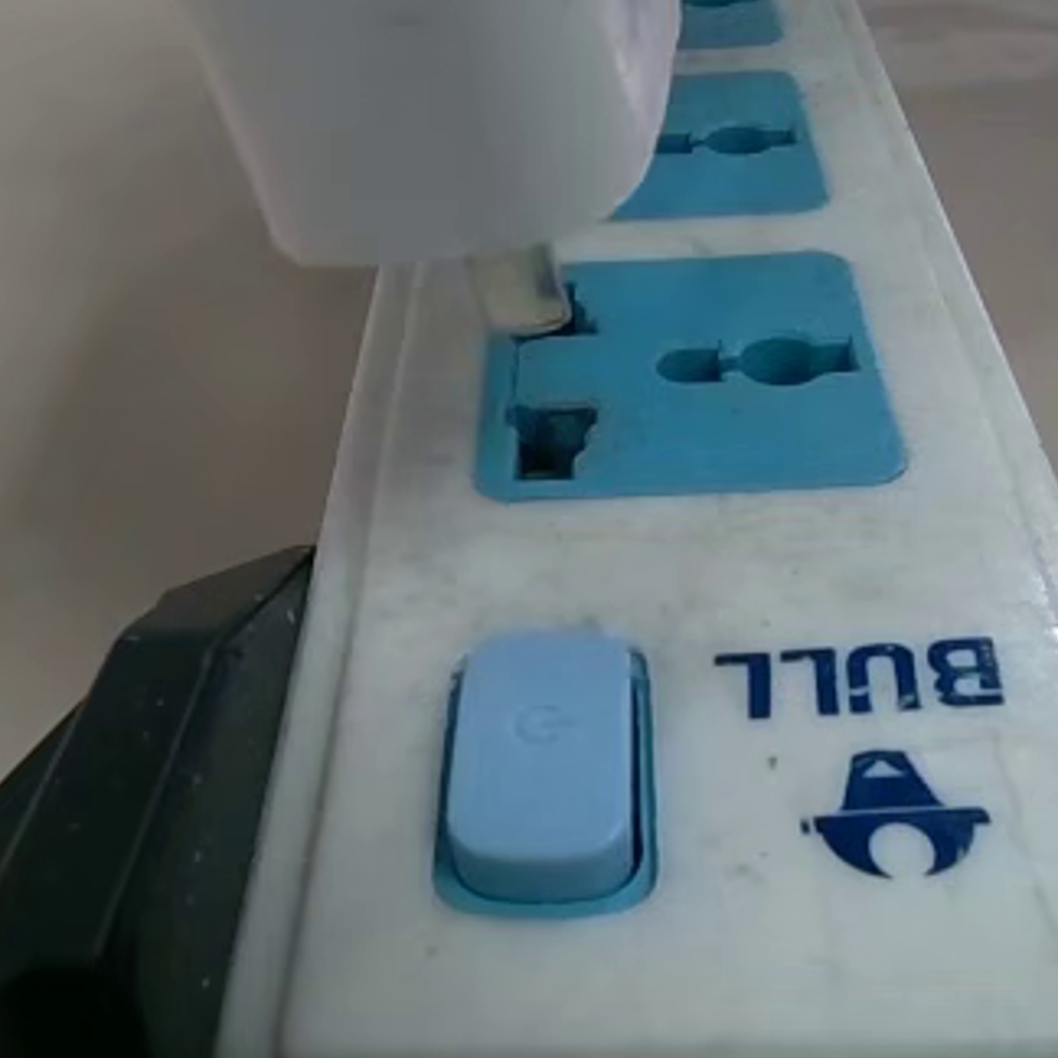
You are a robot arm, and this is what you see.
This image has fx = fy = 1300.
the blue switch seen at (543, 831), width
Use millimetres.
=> 11 millimetres
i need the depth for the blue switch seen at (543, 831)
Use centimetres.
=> 7.0 centimetres
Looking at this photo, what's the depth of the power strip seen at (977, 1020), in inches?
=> 2.3 inches
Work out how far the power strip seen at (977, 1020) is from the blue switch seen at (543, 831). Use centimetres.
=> 2.4 centimetres
